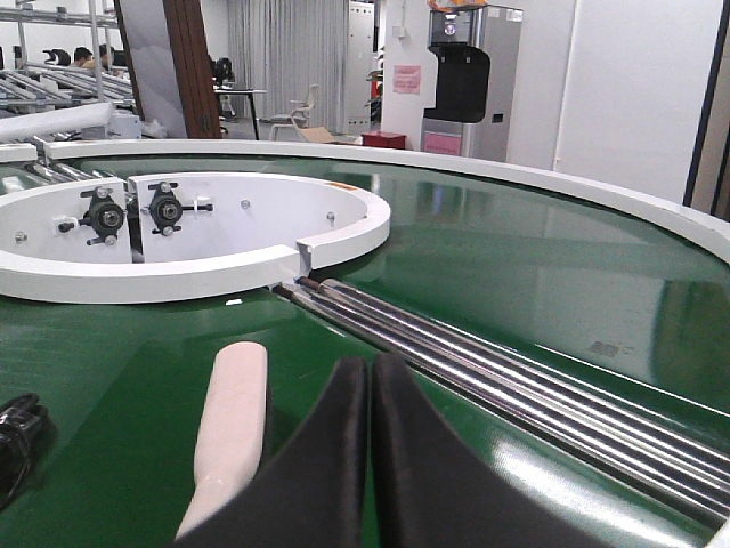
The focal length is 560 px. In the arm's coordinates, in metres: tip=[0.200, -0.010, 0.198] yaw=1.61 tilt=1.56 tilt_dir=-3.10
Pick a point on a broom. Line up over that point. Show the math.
Broom: pixel (234, 424)
Where the gripper would land: below the image
Offset right in the image ≈ -0.066 m
Offset up in the image ≈ 0.169 m
Image right, in the arm's axes = (cos(yaw), sin(yaw)) = (cos(1.61), sin(1.61)) = (-0.039, 0.999)
Image up, in the arm's axes = (-sin(yaw), cos(yaw)) = (-0.999, -0.039)
Move = offset right × image right + offset up × image up = -0.066 × (-0.039, 0.999) + 0.169 × (-0.999, -0.039) = (-0.166, -0.073) m
Goal = tip + move = (0.200, -0.010) + (-0.166, -0.073) = (0.034, -0.083) m
Length of the move = √((-0.166)² + (-0.073)²) = 0.181 m
Already lined up (within 0.02 m)? 0.181 ≥ 0.02, so no
